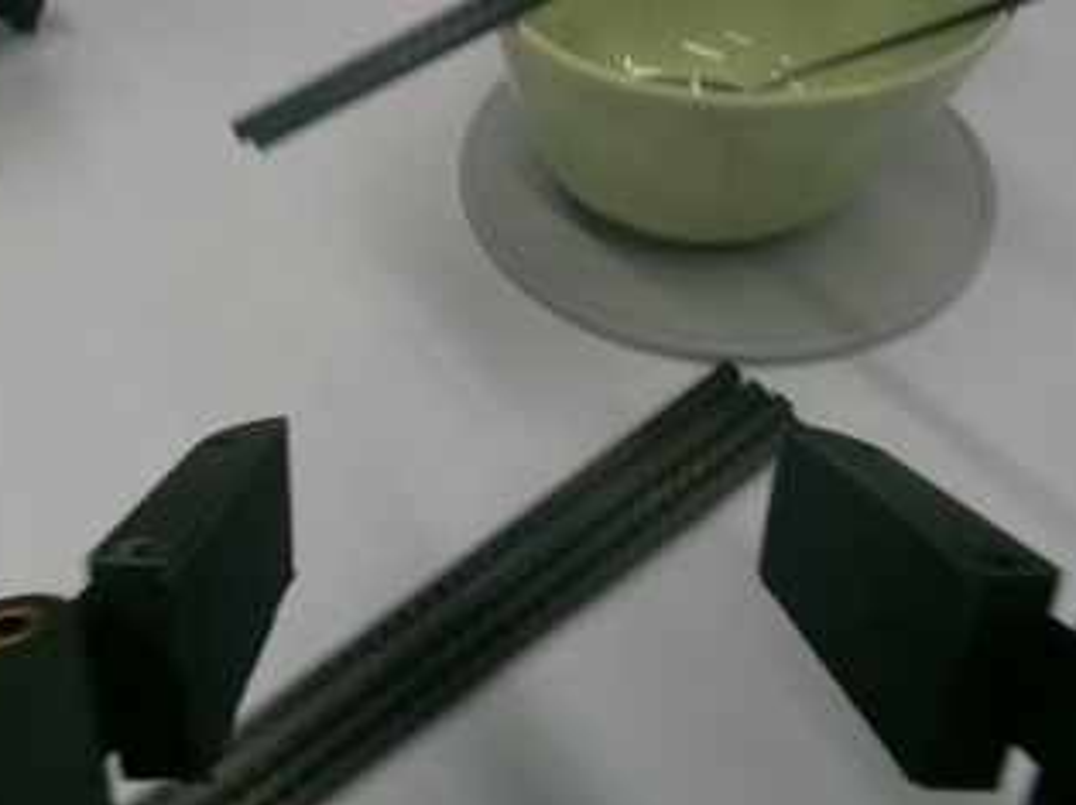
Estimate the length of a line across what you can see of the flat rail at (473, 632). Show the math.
Real size ≈ 2.2 cm
Opposite edges: (435, 582), (499, 667)
Size in the image = √((499 - 435)² + (667 - 582)²) = 106 px
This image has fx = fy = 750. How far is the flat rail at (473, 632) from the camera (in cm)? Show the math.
Distance = focal length · real size / size in the image = 750 · 2.2 / 106 = 15.6 cm
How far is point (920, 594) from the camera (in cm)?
7.1
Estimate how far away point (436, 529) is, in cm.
17.6
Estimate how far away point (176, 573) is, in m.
0.066
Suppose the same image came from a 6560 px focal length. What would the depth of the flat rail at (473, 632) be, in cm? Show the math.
Distance = focal length · real size / size in the image = 6560 · 2.2 / 106 = 136.2 cm
